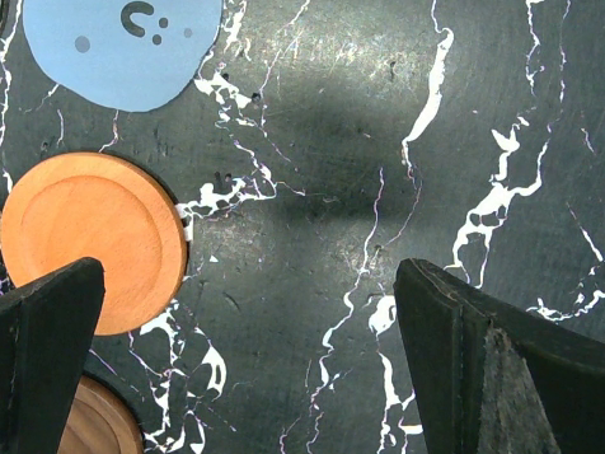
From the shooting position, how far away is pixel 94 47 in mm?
211

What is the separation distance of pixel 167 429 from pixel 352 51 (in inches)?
8.26

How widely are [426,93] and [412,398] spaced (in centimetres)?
14.7

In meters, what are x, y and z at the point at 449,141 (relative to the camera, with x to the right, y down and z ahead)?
(0.063, -0.037, 0.219)

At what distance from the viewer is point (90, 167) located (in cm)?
22.0

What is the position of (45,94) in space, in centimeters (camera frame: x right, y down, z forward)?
(-11.7, -6.0, 21.8)

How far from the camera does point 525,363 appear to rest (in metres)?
0.079

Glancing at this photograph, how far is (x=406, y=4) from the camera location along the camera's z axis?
205 millimetres

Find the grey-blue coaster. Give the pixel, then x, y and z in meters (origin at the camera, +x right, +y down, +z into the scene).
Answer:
[123, 8], at (-0.076, -0.094, 0.206)

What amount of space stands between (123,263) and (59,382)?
0.405 ft

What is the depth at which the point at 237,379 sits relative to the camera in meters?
0.253

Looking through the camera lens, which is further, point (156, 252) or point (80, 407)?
point (80, 407)

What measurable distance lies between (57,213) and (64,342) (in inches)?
5.06

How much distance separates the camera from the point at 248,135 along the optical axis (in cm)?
22.1

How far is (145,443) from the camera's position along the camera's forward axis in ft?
0.871

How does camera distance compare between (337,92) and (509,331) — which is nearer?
(509,331)

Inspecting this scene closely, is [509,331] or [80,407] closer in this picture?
[509,331]

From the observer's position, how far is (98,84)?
0.707ft
